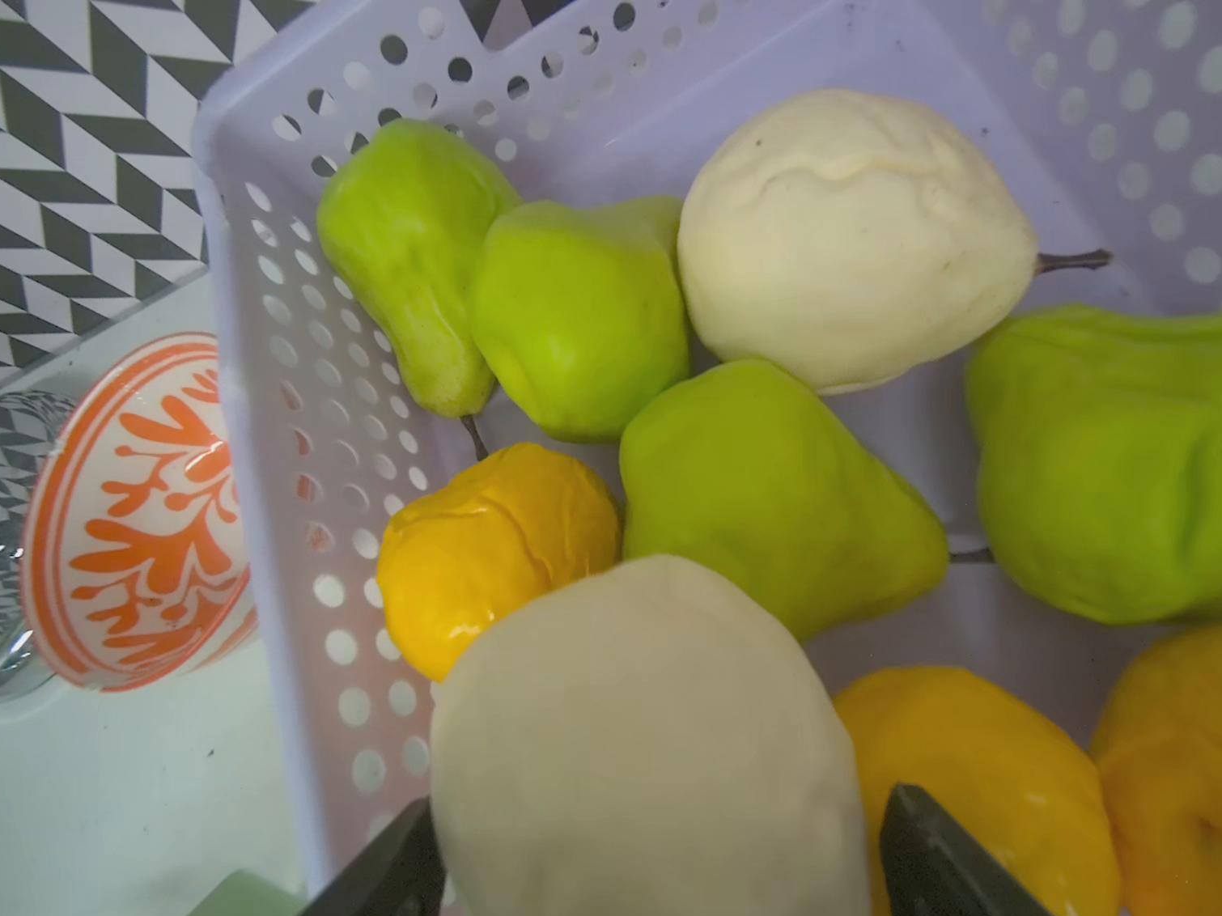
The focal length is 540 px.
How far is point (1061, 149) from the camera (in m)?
0.16
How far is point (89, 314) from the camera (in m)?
0.31
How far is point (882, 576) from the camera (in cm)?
12.9
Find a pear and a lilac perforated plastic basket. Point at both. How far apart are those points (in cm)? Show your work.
Pear: at (1175, 439), depth ≈ 10.3 cm
Lilac perforated plastic basket: at (1169, 126), depth ≈ 13.4 cm
Offset in the image plane ≈ 8.2 cm
Depth offset = 13.4 − 10.3 = 3.1 cm
Distance = √(offset in the image plane² + depth offset²) = √(8.2² + 3.1²) = 8.8 cm
